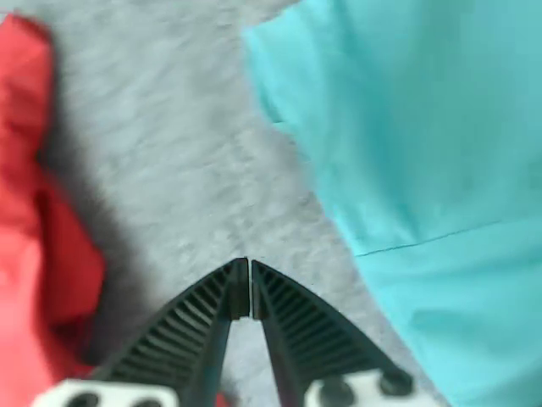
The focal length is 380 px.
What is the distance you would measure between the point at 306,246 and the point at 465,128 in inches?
3.65

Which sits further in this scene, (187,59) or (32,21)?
(32,21)

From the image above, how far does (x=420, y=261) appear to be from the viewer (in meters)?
0.184

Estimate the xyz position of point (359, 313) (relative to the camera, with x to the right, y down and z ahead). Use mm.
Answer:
(45, 55, 193)

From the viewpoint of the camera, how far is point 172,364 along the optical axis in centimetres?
8.4

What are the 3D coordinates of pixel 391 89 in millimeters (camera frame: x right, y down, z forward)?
(58, -54, 181)

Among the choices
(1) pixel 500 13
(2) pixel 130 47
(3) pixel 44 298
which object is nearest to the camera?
(1) pixel 500 13

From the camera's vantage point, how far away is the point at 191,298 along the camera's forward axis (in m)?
0.109

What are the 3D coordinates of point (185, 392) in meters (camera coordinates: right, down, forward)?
(-0.017, 0.037, 0.076)

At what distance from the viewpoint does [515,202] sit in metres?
0.171

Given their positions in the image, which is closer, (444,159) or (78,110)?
(444,159)

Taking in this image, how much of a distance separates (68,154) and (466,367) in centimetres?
24.8

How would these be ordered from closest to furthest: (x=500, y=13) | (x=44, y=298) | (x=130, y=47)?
(x=500, y=13) → (x=44, y=298) → (x=130, y=47)

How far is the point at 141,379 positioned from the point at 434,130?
159 mm

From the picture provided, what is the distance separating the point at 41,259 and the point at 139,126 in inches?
3.43

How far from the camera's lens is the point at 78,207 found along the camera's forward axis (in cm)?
23.7

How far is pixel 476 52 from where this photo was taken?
17.0 centimetres

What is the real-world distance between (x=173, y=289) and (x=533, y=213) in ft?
0.612

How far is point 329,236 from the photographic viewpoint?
0.195m

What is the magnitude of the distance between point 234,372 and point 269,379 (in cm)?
2.1

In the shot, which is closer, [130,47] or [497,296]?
[497,296]

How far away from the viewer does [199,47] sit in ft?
0.677

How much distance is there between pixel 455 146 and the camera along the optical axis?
6.93 inches
